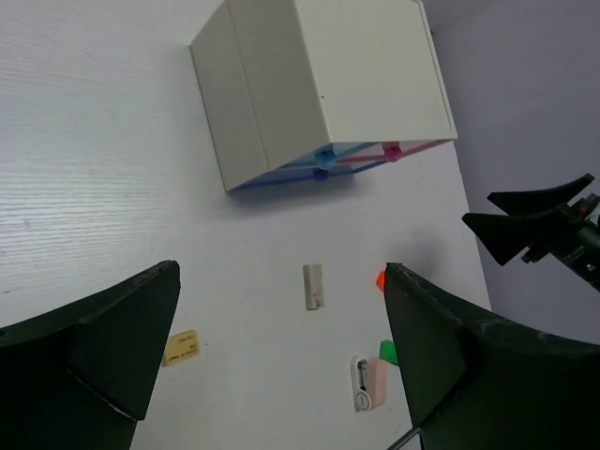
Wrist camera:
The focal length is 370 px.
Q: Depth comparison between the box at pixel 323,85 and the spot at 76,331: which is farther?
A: The box at pixel 323,85
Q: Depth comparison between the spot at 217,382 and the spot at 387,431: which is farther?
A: The spot at 387,431
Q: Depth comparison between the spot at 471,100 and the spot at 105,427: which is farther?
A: The spot at 471,100
